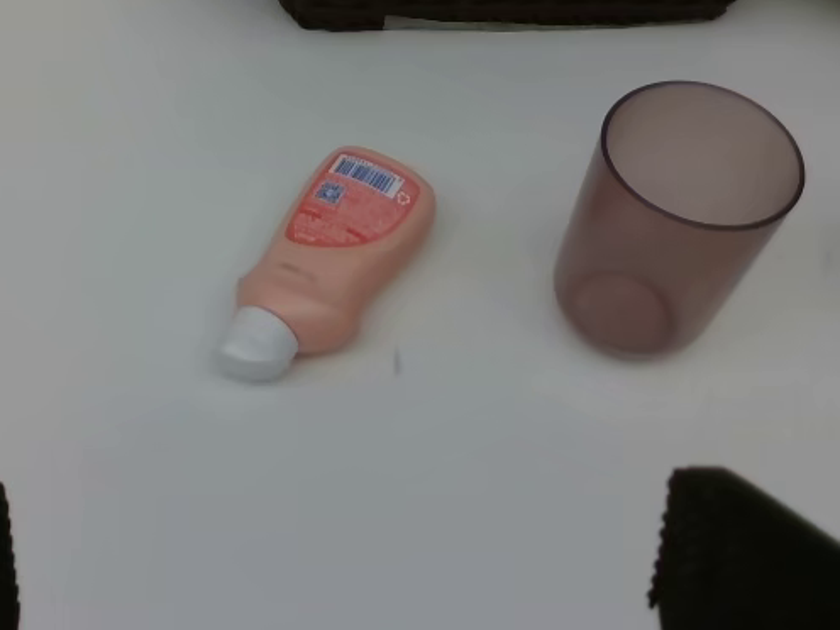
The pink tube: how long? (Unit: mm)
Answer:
115 mm.
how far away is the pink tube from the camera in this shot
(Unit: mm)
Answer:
413 mm.
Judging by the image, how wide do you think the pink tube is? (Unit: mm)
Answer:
49 mm.
